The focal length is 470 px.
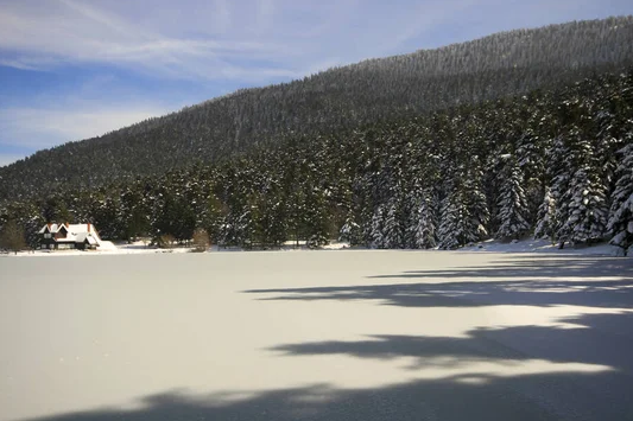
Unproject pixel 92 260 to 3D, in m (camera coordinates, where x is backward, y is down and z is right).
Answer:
(-50.08, 5.25, -23.54)

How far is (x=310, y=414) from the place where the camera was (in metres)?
4.77

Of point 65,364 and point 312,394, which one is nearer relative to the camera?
point 312,394

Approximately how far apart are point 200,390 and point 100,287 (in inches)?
583

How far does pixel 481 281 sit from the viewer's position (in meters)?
17.9

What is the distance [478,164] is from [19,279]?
55.2m

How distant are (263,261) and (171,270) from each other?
413 inches

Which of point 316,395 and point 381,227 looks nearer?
point 316,395

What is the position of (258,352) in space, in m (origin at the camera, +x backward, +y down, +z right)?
(-7.31, 2.20, -0.90)

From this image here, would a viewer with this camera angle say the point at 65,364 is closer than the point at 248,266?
Yes

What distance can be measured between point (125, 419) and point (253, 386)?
4.90 ft

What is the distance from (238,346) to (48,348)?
326cm

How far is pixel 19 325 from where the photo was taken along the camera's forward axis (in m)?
10.2

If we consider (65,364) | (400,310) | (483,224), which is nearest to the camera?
(65,364)

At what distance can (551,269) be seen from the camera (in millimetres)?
22304

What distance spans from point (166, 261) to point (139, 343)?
116 ft

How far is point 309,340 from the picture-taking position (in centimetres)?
812

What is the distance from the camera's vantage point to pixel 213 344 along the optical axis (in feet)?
26.1

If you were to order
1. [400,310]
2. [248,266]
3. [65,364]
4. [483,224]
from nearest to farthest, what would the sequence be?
[65,364] → [400,310] → [248,266] → [483,224]

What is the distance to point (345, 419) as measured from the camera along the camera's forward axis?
458cm

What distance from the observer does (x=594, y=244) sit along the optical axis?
39.4 metres

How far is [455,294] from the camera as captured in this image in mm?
14079

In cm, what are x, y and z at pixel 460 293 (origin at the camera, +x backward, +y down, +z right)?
(-1435, 254, 439)
